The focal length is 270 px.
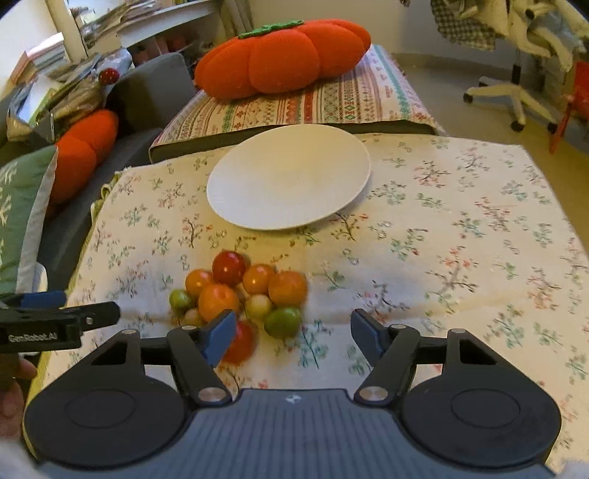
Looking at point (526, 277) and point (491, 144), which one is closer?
point (526, 277)

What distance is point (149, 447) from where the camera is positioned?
0.036 metres

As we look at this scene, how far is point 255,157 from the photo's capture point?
0.386 meters

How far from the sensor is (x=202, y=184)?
0.416m

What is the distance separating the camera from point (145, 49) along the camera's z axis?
1144 mm

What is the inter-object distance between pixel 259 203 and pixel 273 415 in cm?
31.0

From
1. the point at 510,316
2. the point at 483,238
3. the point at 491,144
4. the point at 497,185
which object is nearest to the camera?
the point at 510,316

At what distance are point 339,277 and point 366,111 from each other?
28.7 centimetres

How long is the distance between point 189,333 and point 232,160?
333 millimetres

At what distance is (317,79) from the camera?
1.324 feet

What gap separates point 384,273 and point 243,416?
241 mm

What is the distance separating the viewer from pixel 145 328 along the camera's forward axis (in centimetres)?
27.9

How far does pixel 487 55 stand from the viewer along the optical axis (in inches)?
45.37

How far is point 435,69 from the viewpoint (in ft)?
4.498

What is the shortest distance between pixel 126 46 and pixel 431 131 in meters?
1.244

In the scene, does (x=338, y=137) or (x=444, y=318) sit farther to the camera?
(x=338, y=137)

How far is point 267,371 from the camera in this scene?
23.0 centimetres

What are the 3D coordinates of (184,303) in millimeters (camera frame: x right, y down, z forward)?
(-114, 56, 269)

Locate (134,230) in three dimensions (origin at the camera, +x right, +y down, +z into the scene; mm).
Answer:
(-253, -31, 387)

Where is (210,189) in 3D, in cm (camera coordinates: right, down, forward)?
(-10.6, -7.8, 33.9)

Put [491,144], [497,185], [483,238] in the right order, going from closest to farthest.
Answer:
[483,238] → [497,185] → [491,144]

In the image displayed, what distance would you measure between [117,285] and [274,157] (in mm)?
295

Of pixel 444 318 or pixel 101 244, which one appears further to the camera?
pixel 101 244
